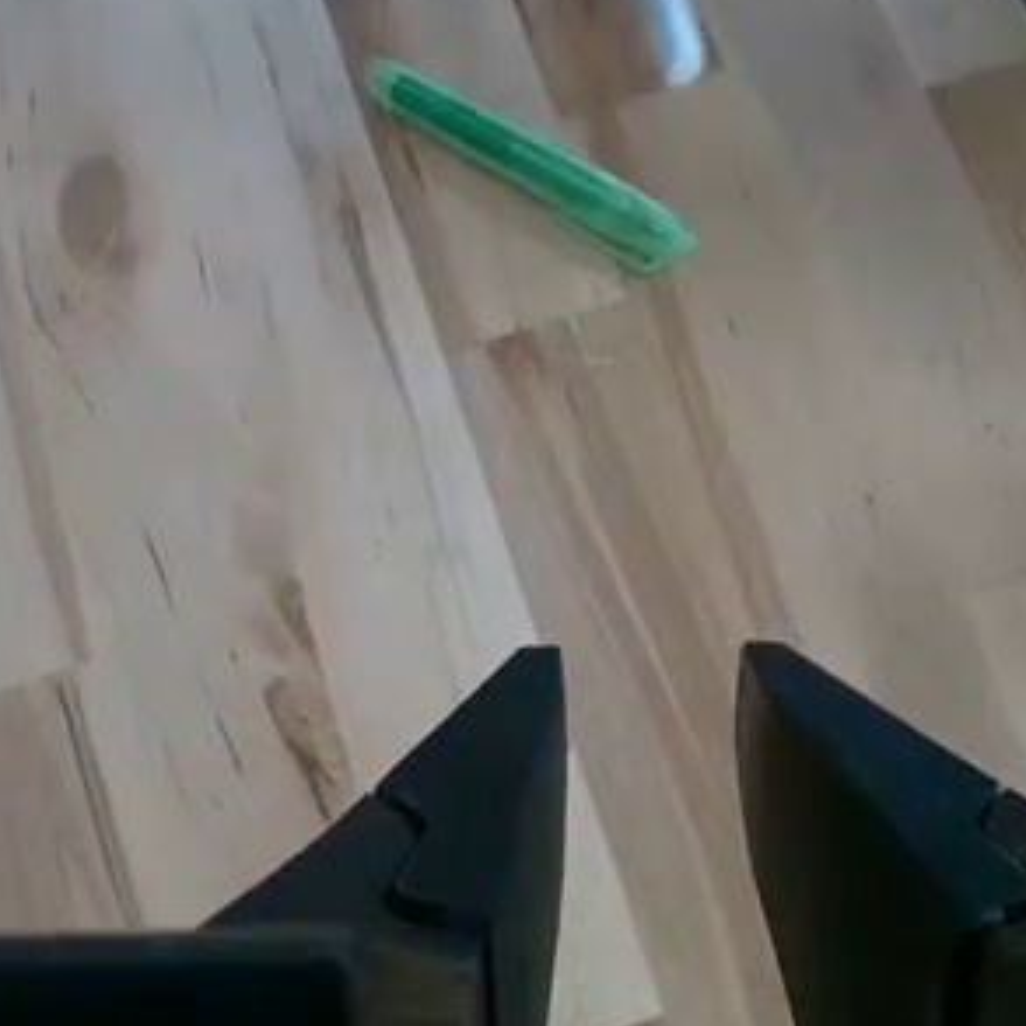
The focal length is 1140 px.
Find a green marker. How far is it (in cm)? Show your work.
Location: (597, 201)
Edges: (380, 60), (678, 258)
Size in the image = √((678 − 380)² + (258 − 60)²) = 358 px
Real size ≈ 8.4 cm
Distance from the camera = focal length × real size ÷ size in the image = 1140 × 8.4 ÷ 358 = 26.7 cm
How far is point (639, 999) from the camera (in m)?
0.218
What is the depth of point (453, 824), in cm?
6.9
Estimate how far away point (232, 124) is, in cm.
26.8
